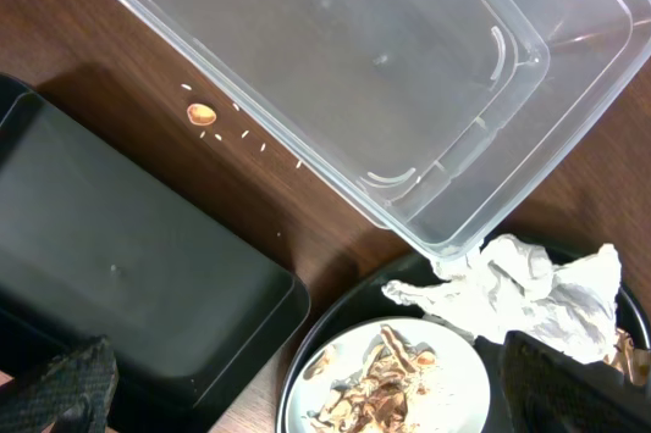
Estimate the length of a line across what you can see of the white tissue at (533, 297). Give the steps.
Real size ≈ 20.3 cm
Edge pixels: (387, 285), (615, 305)
Size in the image = √((615 − 387)² + (305 − 285)²) = 229 px
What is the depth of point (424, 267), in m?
0.339
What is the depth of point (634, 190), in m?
0.350
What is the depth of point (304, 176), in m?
0.317
